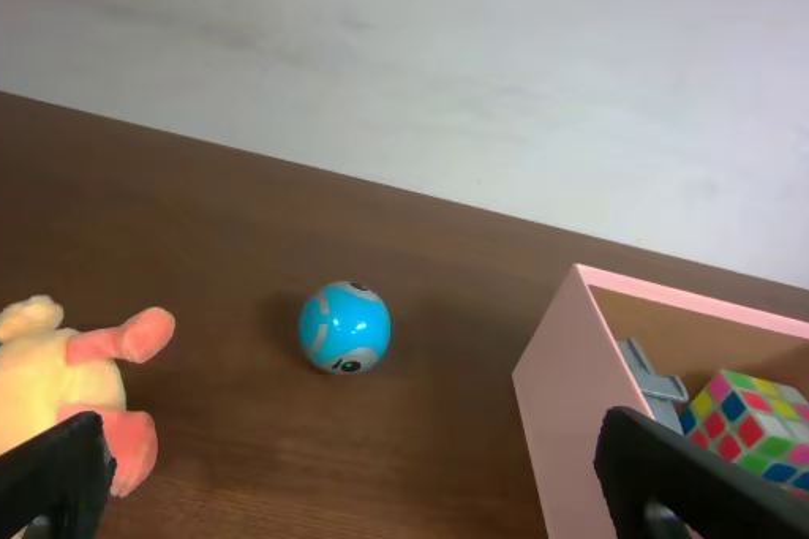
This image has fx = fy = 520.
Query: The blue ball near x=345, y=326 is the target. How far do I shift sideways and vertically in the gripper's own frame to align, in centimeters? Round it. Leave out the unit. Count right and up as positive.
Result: -1, -10
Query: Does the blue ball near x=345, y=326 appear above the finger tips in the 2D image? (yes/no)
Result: yes
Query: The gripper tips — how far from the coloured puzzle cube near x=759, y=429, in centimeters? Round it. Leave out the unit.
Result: 33
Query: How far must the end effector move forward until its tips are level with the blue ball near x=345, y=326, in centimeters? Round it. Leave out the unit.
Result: 19
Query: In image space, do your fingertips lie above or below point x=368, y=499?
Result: above
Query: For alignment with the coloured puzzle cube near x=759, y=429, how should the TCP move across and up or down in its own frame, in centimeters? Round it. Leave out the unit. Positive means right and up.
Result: 24, -16
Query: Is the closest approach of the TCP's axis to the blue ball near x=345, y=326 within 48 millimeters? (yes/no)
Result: no
